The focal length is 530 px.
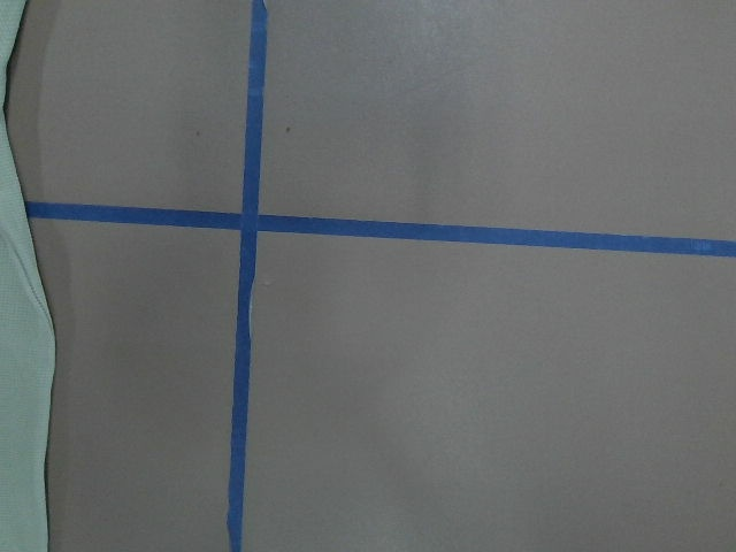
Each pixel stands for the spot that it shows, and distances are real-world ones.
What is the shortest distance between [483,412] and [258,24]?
277mm

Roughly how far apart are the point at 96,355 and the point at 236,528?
141 millimetres

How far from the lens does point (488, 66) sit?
32.4 centimetres

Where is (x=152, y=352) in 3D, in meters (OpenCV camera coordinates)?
(-0.136, 0.049, 0.333)

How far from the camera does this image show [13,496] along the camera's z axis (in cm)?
33.4

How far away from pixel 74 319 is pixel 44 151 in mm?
104

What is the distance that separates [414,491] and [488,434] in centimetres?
6.0

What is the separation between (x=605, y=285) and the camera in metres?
0.335

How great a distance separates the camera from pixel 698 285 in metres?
0.337

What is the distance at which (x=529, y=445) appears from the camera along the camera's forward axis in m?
0.341

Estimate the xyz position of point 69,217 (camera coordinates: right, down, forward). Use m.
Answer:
(-0.184, -0.035, 0.326)

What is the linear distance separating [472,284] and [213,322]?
0.536ft

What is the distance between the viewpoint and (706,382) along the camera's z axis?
0.341 meters

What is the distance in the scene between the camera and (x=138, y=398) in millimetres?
334

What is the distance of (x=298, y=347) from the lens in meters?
0.333

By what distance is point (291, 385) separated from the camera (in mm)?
335

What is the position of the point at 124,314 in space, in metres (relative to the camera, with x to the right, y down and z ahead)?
(-0.152, 0.025, 0.331)

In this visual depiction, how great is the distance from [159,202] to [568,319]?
0.265 meters
